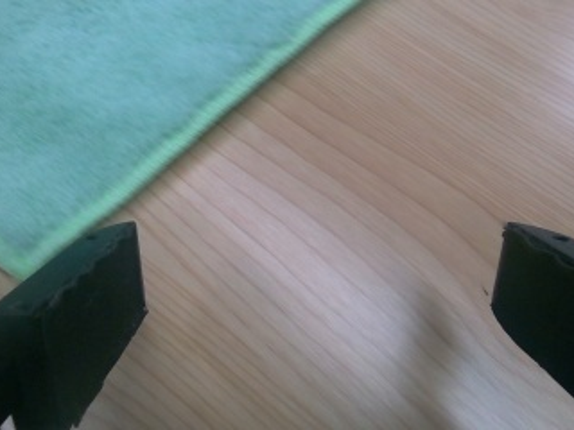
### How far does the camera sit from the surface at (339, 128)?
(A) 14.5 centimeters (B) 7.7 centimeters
A

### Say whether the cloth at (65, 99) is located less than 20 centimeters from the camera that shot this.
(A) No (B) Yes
B

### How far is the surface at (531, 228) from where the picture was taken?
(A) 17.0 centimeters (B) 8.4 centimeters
B

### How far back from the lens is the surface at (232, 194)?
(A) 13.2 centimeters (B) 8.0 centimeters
A

